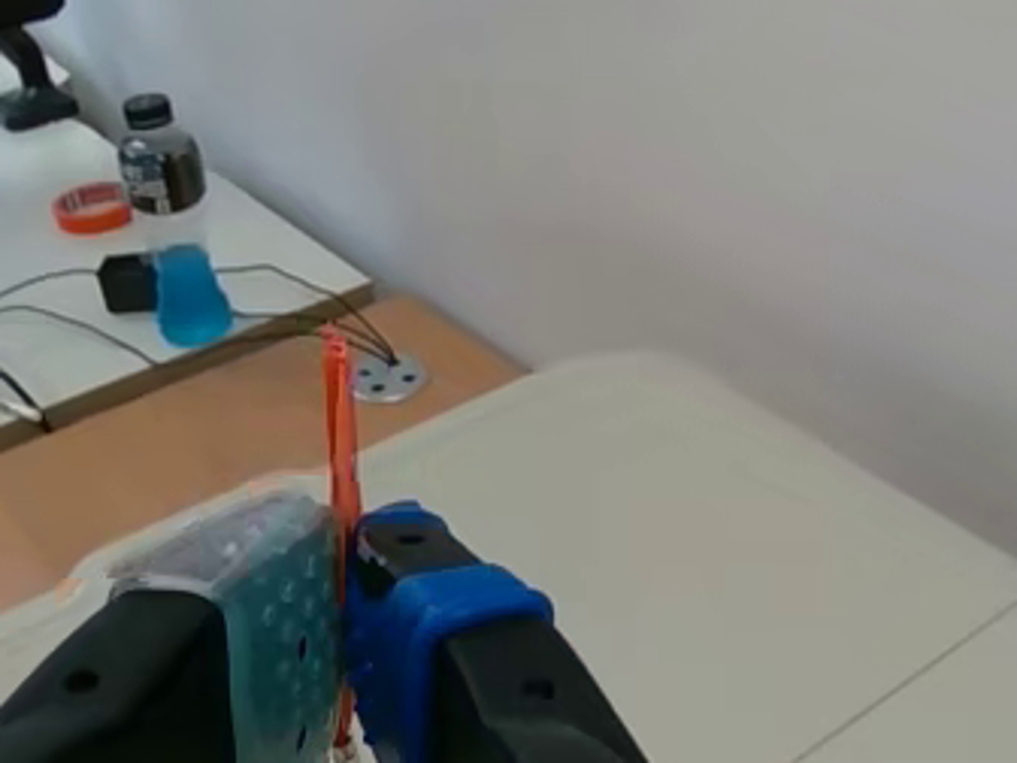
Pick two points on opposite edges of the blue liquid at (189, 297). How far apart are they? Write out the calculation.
Physical size ~ 8.9 cm
Edge pixels: (177, 250), (201, 344)
Apparent size = sqrt((201 - 177)**2 + (344 - 250)**2) = 97 px
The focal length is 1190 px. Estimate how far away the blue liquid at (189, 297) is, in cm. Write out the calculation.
Distance from the camera = focal length * physical size / apparent size = 1190 * 8.9 / 97 = 109.2 cm
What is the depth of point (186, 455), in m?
1.00
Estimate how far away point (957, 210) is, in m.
0.65
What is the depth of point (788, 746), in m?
0.47
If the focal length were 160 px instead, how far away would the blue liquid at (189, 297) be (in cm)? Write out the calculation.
Distance from the camera = focal length * physical size / apparent size = 160 * 8.9 / 97 = 14.7 cm
